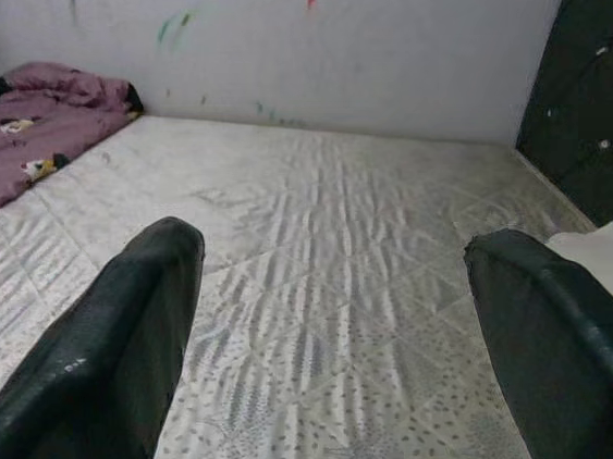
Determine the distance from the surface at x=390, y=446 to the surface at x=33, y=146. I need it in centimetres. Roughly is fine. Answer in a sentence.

Taking depth into account, the surface at x=390, y=446 and the surface at x=33, y=146 are 110 centimeters apart.

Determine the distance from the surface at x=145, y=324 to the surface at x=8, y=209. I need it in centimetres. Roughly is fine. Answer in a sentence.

Taking depth into account, the surface at x=145, y=324 and the surface at x=8, y=209 are 103 centimeters apart.

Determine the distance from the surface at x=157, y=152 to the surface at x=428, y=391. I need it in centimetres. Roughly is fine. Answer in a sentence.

Taking depth into account, the surface at x=157, y=152 and the surface at x=428, y=391 are 94 centimeters apart.

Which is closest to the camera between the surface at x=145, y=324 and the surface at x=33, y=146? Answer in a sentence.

Checking the surface at x=145, y=324 against the surface at x=33, y=146, the one with less depth is the surface at x=145, y=324.

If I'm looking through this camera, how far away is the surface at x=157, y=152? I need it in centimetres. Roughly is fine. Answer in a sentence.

In camera coordinates, the surface at x=157, y=152 has a depth of 120 centimeters.

